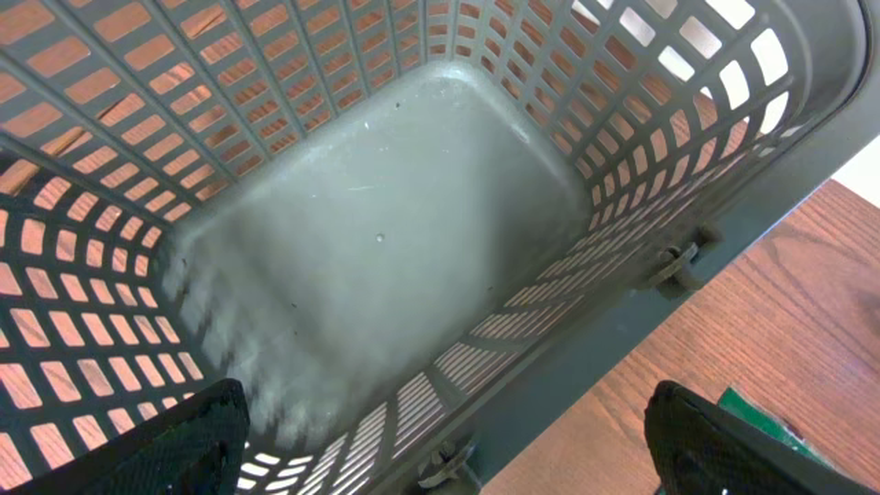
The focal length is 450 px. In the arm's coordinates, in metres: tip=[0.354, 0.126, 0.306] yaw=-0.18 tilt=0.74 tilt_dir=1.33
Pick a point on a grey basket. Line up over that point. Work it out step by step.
Grey basket: at (371, 277)
Spot straight below the gripper: (420, 386)
Gap right in the image: about -0.044 m
Gap up in the image: about 0.092 m
Image right, in the arm's axes = (cos(yaw), sin(yaw)) = (cos(-0.18), sin(-0.18)) = (0.984, -0.179)
Image up, in the arm's axes = (-sin(yaw), cos(yaw)) = (0.179, 0.984)
Move = gap right * image right + gap up * image up = -0.044 * (0.984, -0.179) + 0.092 * (0.179, 0.984) = (-0.027, 0.098) m
Goal = tip + move = (0.354, 0.126) + (-0.027, 0.098) = (0.327, 0.224) m
Distance to move = sqrt((-0.027)^2 + 0.098^2) = 0.102 m
Lined up to begin with (within 0.02 m)? 0.102 >= 0.02, so no
